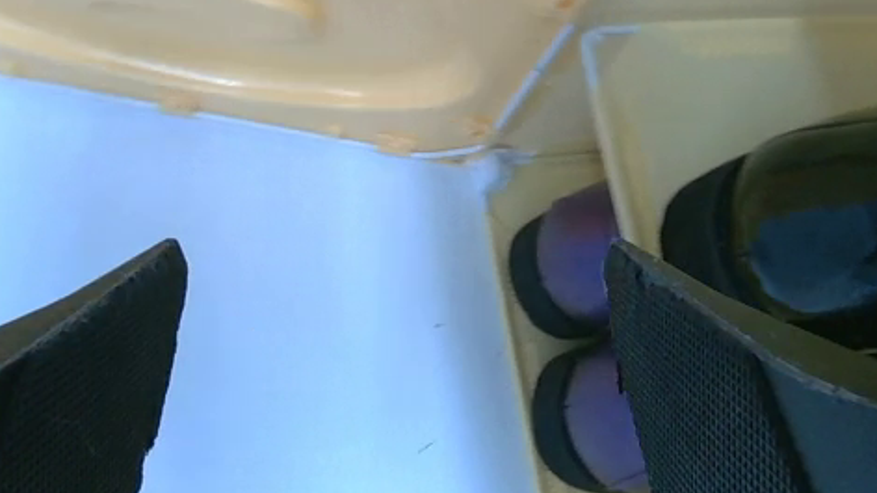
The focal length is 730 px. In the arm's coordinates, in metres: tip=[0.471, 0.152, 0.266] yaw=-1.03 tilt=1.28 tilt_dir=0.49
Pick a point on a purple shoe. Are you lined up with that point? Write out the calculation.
Purple shoe: at (582, 423)
Going straight down, the gripper lands at: (323, 388)
Error right in the picture: about 0.117 m
Error up in the picture: about -0.020 m
Picture right, in the arm's axes = (cos(yaw), sin(yaw)) = (cos(-1.03), sin(-1.03)) = (0.515, -0.857)
Picture up, in the arm's axes = (-sin(yaw), cos(yaw)) = (0.857, 0.515)
Move = error right * picture right + error up * picture up = 0.117 * (0.515, -0.857) + (-0.020) * (0.857, 0.515) = (0.043, -0.111) m
New position = tip + move = (0.471, 0.152) + (0.043, -0.111) = (0.514, 0.041) m
Length of the move = sqrt(0.043^2 + (-0.111)^2) = 0.119 m
Lined up (within 0.02 m)? 0.119 >= 0.02, so no
